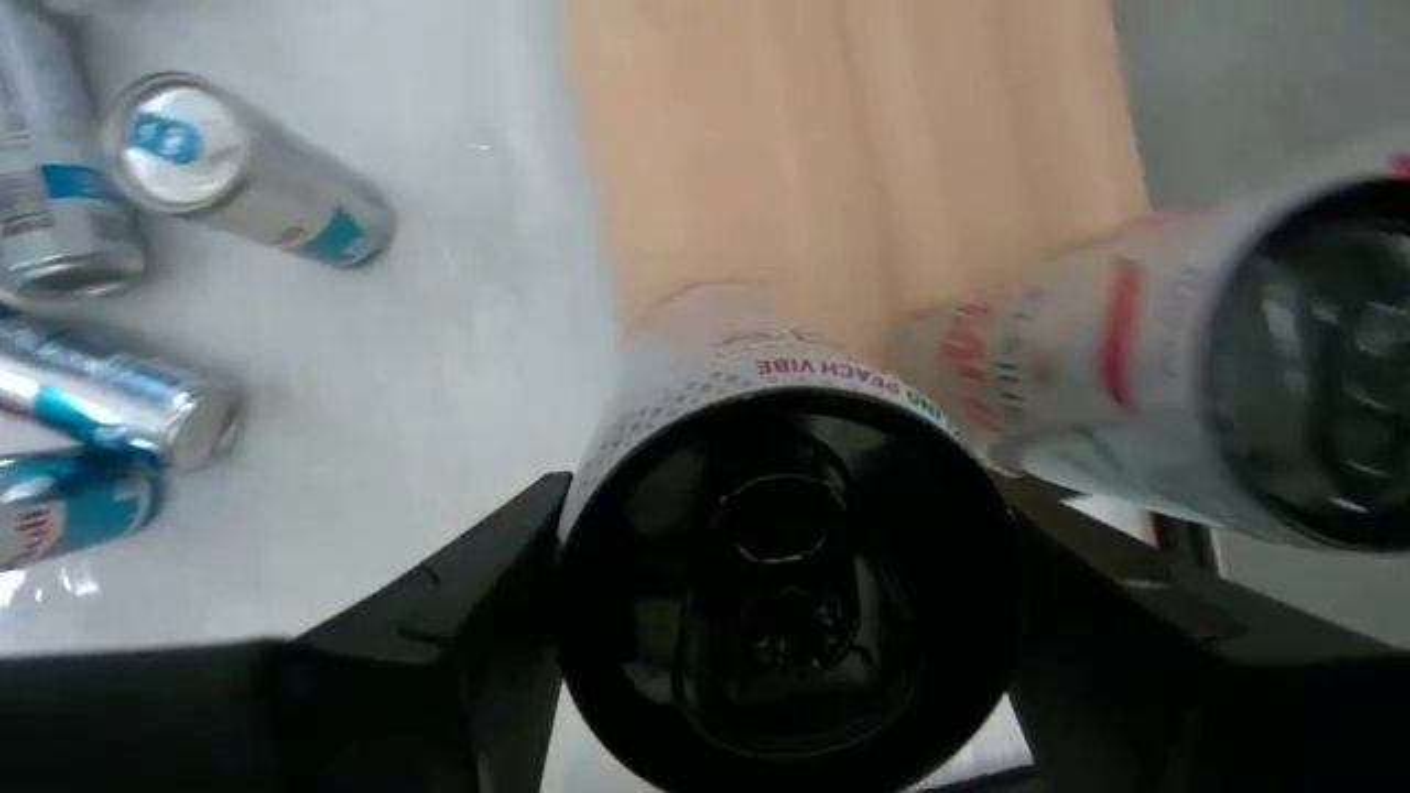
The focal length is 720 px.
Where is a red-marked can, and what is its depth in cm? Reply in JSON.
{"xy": [1177, 377], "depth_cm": 11.4}
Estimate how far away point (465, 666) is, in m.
0.06
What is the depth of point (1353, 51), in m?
0.44
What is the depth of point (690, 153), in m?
0.25
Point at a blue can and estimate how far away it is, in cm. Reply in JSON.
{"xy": [80, 496], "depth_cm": 33.5}
